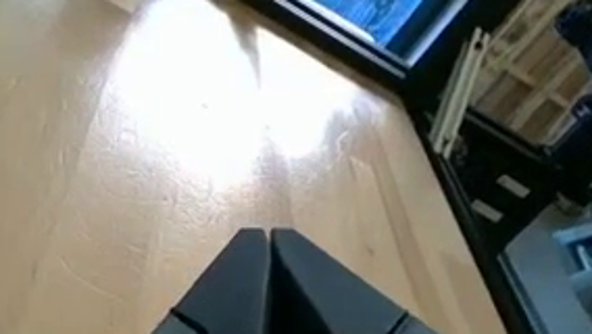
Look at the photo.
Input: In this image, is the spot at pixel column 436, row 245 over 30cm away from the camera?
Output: Yes
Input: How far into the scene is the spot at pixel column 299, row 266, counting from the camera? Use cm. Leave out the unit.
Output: 9.1
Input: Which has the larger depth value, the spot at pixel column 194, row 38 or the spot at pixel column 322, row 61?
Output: spot at pixel column 322, row 61
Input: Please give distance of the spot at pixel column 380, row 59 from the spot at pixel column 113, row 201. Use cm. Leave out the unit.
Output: 52.9
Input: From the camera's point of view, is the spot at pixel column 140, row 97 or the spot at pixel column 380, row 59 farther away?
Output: spot at pixel column 380, row 59
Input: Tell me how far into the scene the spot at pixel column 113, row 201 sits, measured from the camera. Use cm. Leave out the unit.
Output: 33.9
